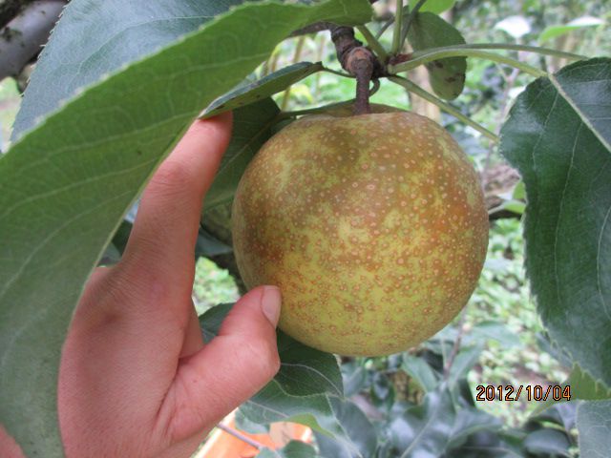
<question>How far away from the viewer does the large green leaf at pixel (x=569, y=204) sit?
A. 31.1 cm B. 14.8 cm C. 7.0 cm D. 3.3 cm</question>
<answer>A. 31.1 cm</answer>
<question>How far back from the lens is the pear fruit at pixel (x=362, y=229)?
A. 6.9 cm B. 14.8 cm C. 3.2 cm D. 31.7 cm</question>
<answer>D. 31.7 cm</answer>
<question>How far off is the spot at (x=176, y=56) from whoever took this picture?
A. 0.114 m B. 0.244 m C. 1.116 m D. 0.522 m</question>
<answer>B. 0.244 m</answer>
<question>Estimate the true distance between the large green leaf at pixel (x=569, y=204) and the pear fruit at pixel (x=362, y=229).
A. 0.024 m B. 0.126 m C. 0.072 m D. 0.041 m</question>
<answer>C. 0.072 m</answer>
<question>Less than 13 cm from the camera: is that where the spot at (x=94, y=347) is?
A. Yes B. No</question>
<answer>B. No</answer>
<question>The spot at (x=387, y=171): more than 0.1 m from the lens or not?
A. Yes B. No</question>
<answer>A. Yes</answer>
